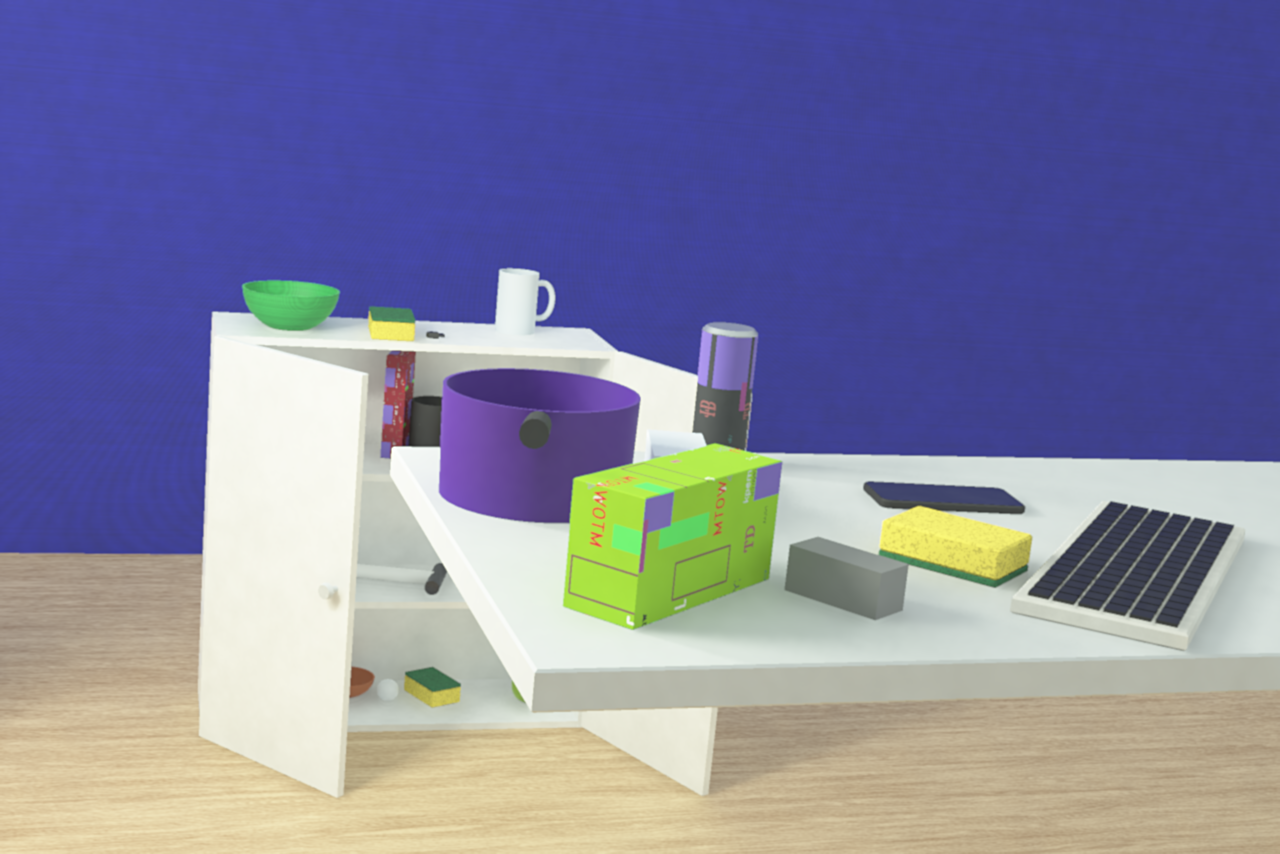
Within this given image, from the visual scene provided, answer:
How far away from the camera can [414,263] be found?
13.085 ft

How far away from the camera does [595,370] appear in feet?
10.466

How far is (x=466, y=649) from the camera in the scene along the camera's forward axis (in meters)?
3.380

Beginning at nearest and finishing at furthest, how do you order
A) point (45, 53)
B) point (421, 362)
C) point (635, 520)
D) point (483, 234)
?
point (635, 520)
point (421, 362)
point (45, 53)
point (483, 234)

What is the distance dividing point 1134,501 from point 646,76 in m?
2.523

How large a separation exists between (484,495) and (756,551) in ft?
0.821

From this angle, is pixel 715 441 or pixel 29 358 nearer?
pixel 715 441

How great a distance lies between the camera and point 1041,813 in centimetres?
306.7

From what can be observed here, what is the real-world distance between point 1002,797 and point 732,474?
2.029 m

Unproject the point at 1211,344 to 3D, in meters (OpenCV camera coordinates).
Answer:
(1.497, -0.216, 4.592)

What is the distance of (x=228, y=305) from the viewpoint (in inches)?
153.60

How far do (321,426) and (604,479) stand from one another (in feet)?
5.312

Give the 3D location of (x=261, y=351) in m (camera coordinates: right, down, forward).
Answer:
(-0.611, -0.122, 2.829)

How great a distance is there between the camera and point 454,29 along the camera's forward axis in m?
3.886

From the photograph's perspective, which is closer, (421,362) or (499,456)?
(499,456)

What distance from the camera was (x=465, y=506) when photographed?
146.0cm

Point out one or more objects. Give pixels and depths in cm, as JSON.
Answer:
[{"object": "phone", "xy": [943, 497], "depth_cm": 161.8}, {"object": "box", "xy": [670, 533], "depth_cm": 122.2}]

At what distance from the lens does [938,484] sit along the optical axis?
5.461 ft
